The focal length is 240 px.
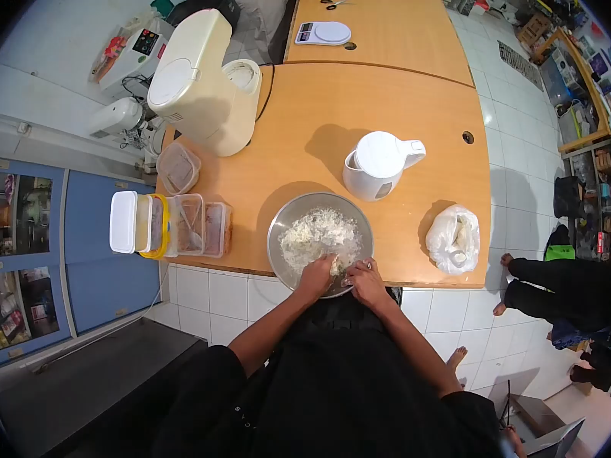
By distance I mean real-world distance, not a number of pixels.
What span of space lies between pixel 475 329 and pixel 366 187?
143.3cm

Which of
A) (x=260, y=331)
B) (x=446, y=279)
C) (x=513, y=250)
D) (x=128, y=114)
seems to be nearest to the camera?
(x=260, y=331)

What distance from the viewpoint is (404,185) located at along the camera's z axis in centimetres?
64.2

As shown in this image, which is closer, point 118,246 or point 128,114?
point 118,246

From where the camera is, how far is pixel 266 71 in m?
0.693

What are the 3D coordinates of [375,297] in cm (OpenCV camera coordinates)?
(15.8, 15.4, 49.7)

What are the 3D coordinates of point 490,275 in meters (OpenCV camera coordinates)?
(1.280, 0.309, 1.235)

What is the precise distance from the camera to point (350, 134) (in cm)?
65.7

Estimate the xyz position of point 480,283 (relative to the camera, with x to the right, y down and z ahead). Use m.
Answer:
(0.574, 0.174, 0.601)

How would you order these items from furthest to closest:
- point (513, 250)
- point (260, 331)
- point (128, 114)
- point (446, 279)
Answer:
point (513, 250)
point (128, 114)
point (446, 279)
point (260, 331)

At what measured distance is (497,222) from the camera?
3.946 ft

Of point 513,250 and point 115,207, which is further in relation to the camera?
point 513,250

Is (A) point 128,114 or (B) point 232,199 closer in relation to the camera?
(B) point 232,199

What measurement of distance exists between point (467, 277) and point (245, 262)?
712 mm

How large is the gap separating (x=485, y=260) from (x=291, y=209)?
2.151 feet

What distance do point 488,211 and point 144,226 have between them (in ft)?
3.409

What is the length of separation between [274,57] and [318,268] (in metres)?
1.277

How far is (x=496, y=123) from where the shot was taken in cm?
122.7

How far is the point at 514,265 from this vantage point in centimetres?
116.7

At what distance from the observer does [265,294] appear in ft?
4.780

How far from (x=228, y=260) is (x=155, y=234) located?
9.61 inches

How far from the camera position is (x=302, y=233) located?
2.231 ft

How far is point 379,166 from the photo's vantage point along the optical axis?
0.455 m
